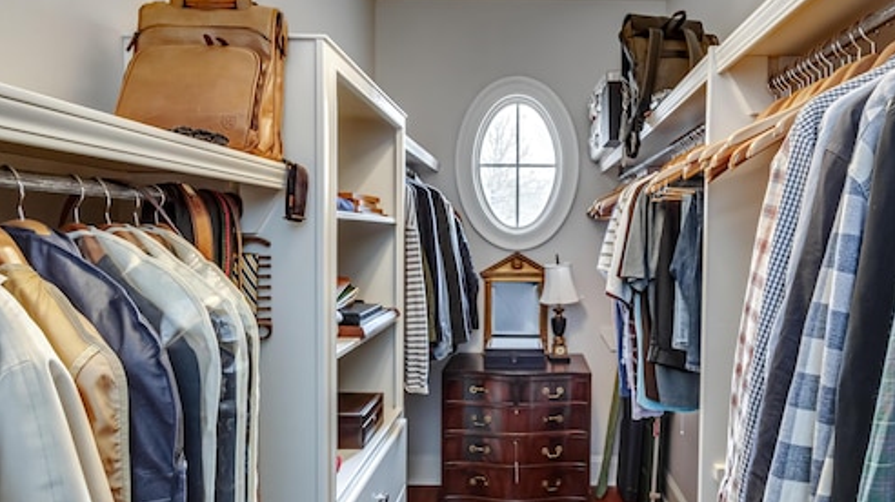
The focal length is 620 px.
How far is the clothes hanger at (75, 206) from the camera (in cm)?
85.2
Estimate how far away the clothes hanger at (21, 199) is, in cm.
69.9
